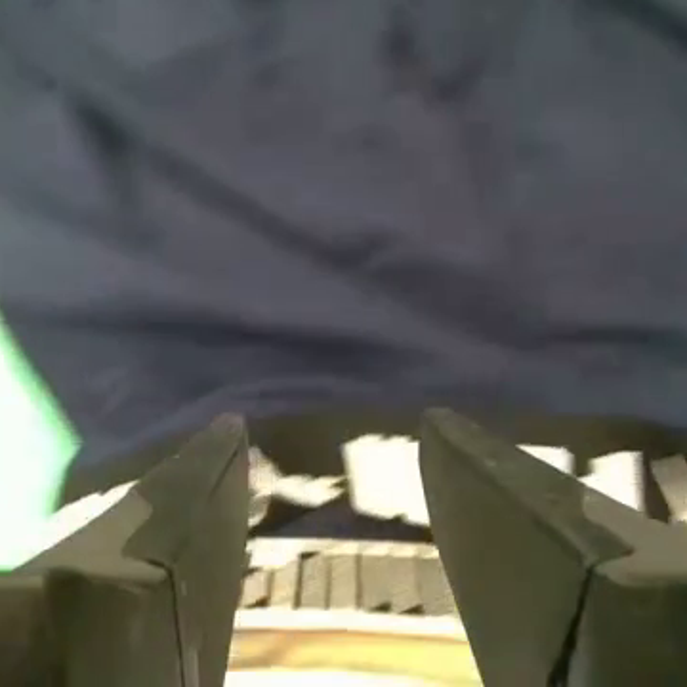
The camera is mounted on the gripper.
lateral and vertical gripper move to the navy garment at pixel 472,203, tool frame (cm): right: 5.8, up: 2.7
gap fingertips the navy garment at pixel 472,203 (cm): 13.6
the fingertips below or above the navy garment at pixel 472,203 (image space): below
